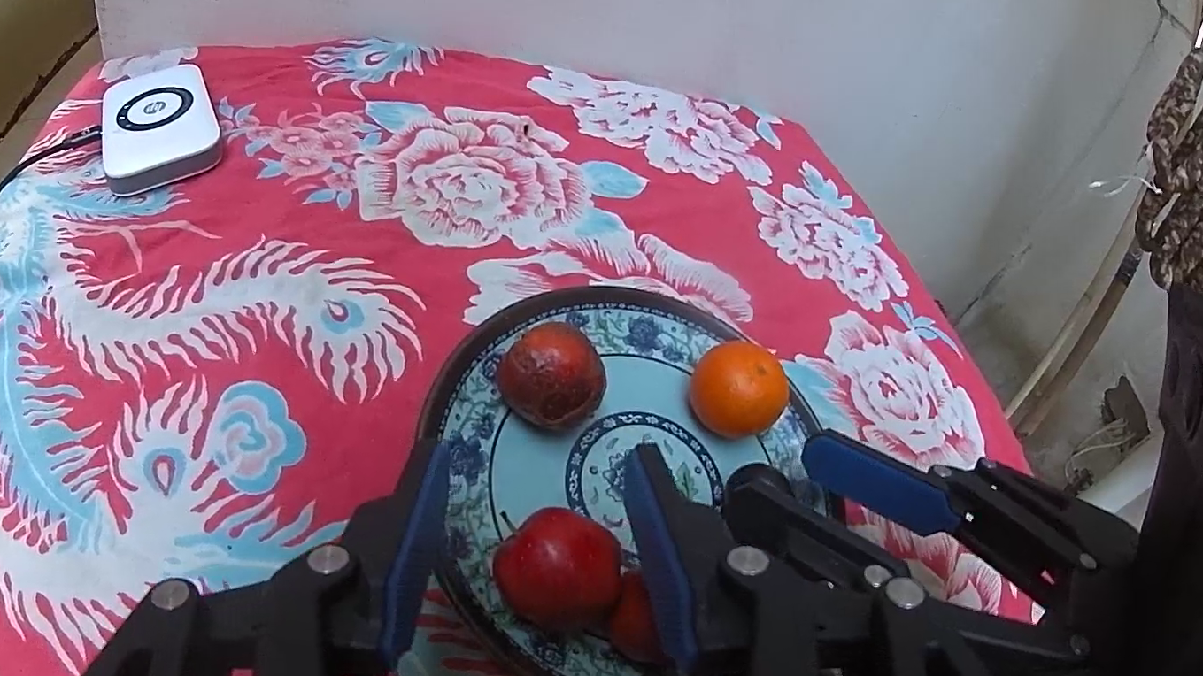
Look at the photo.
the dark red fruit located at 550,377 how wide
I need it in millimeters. about 30 mm
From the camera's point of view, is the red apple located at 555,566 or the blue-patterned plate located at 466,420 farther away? the blue-patterned plate
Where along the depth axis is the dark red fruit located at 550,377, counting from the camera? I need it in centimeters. about 15.3 cm
